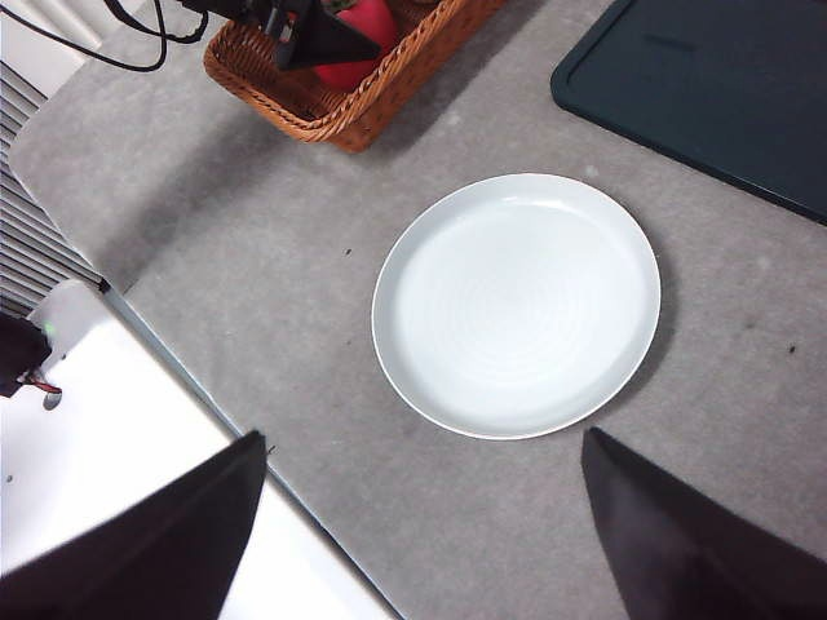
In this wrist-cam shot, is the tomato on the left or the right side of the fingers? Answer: left
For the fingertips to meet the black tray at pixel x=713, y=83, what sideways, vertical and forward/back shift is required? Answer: right: 0.196 metres, up: 0.071 metres, forward: 0.321 metres
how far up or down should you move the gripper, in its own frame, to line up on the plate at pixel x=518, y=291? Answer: down: 0.057 metres
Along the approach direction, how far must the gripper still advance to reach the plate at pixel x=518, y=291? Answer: 0.259 metres
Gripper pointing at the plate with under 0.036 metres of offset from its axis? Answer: nope
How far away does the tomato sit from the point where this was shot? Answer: 0.476 metres
